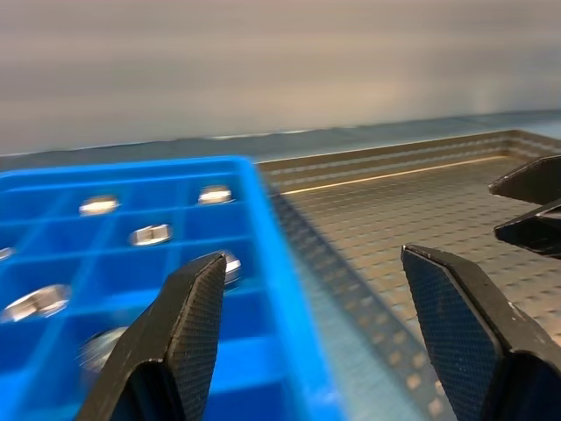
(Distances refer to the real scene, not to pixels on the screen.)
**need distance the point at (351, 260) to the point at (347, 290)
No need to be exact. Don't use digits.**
Thirty-eight millimetres

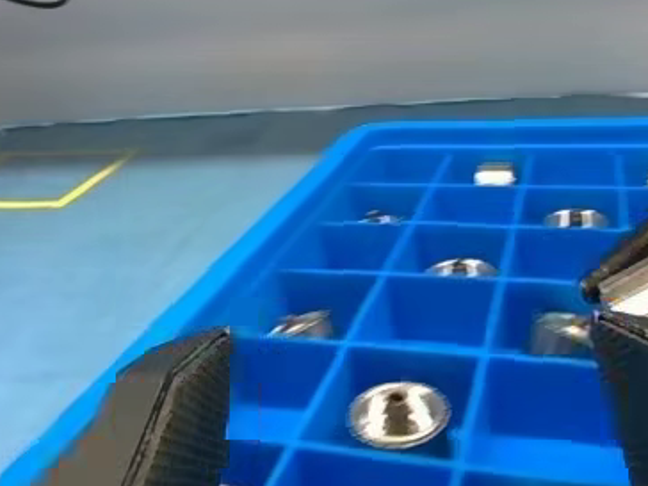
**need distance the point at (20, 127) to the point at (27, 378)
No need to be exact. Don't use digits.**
Five hundred sixty-seven millimetres

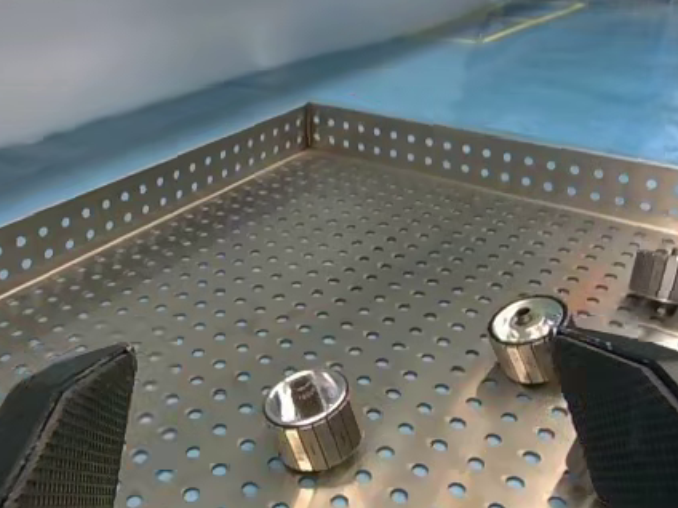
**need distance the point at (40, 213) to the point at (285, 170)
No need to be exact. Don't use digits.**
One hundred ninety-five millimetres

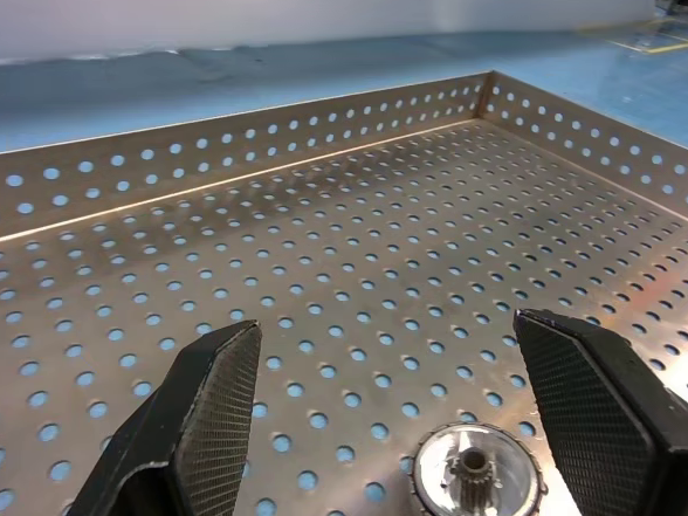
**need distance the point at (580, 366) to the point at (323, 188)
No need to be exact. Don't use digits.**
Two hundred twenty-five millimetres

